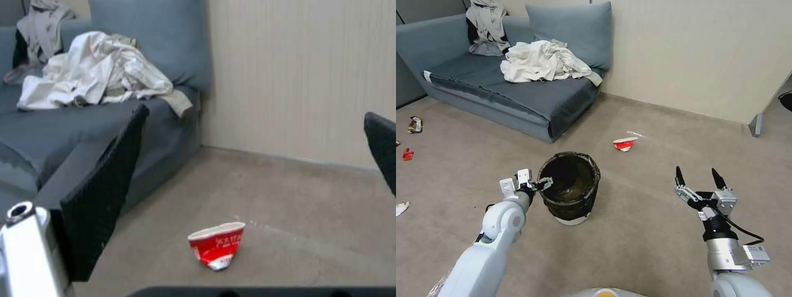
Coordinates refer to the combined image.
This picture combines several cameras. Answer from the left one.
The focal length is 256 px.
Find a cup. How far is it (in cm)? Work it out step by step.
Location: (217, 245)
Endpoints: (195, 254), (240, 241)
Apparent size = sqrt((240 - 195)^2 + (254 - 241)^2) = 47 px
True size ≈ 13.0 cm
Depth = focal length * true size / apparent size = 256 * 13.0 / 47 = 70.8 cm
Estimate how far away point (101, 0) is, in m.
1.238
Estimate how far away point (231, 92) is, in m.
1.245
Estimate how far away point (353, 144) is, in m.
1.061
